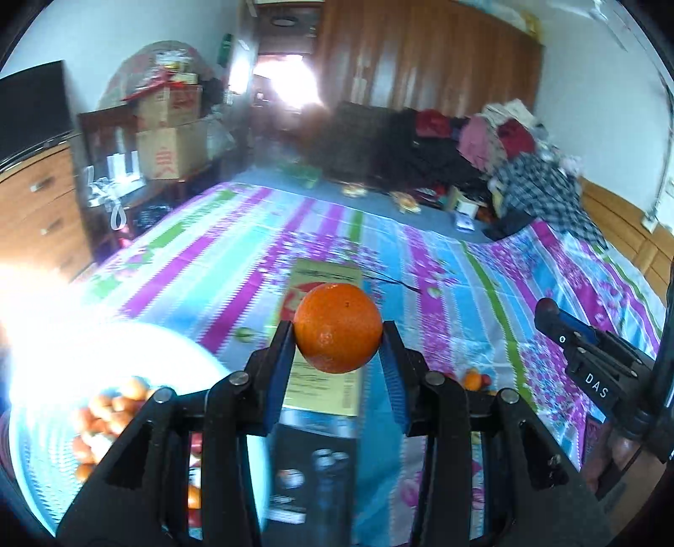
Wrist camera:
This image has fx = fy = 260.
<question>Which has more distance from the camera: the spot at pixel <236, 75> or the spot at pixel <439, 323>? Reply in plain English.</question>
<answer>Of the spot at pixel <439, 323> and the spot at pixel <236, 75>, the more distant from the viewpoint is the spot at pixel <236, 75>.</answer>
<question>Which has more distance from the camera: the spot at pixel <495, 290> or the spot at pixel <515, 328>? Reply in plain English.</question>
<answer>Of the spot at pixel <515, 328> and the spot at pixel <495, 290>, the more distant from the viewpoint is the spot at pixel <495, 290>.</answer>
<question>Which has more distance from the camera: the spot at pixel <517, 181> or the spot at pixel <491, 138>? Reply in plain English.</question>
<answer>Of the spot at pixel <491, 138> and the spot at pixel <517, 181>, the more distant from the viewpoint is the spot at pixel <491, 138>.</answer>
<question>The spot at pixel <465, 285> — depth? Reply in plain English.</question>
<answer>The range from the camera to the spot at pixel <465, 285> is 71.4 cm.</answer>
